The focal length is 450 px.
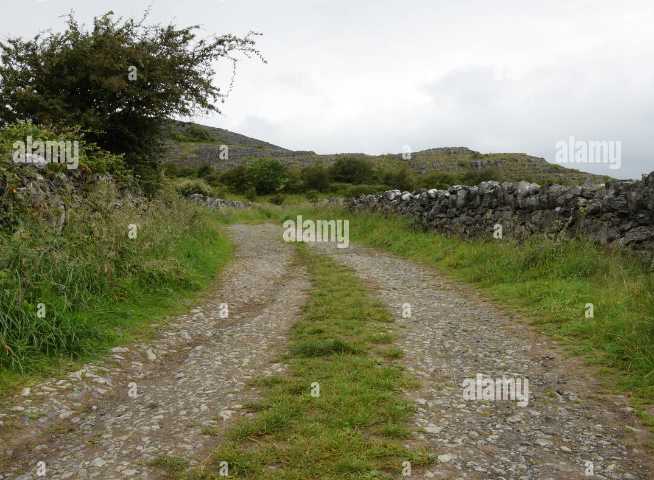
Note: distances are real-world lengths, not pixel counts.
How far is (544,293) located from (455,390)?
399 centimetres

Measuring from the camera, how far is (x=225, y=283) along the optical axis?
9617mm

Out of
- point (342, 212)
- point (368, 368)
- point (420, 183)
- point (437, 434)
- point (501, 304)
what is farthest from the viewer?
point (420, 183)

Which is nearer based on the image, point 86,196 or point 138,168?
point 86,196

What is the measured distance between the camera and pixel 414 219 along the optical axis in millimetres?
16039

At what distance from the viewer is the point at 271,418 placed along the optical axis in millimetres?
3611

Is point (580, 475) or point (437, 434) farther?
point (437, 434)

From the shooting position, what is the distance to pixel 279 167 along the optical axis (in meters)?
45.5

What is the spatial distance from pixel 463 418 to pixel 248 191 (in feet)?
132

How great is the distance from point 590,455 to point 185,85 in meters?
13.5

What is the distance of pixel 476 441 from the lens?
339cm

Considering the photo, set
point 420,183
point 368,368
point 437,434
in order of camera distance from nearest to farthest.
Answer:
point 437,434, point 368,368, point 420,183

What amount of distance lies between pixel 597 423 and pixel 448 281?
6.01m

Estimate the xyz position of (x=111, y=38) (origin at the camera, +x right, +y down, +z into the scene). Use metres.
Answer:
(-5.79, -5.40, 12.09)

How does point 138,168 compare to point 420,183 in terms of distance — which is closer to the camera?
point 138,168

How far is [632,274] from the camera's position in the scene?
23.7 feet

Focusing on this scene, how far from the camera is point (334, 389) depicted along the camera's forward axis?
418 cm

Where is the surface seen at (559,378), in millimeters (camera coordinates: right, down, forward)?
(2412, 1437, 4633)

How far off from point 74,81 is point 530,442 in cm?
1302

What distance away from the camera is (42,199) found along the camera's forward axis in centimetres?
714

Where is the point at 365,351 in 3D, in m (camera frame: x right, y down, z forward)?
(0.46, 1.34, 5.27)

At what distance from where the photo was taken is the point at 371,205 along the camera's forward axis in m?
20.5

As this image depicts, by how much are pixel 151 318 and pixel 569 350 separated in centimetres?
565
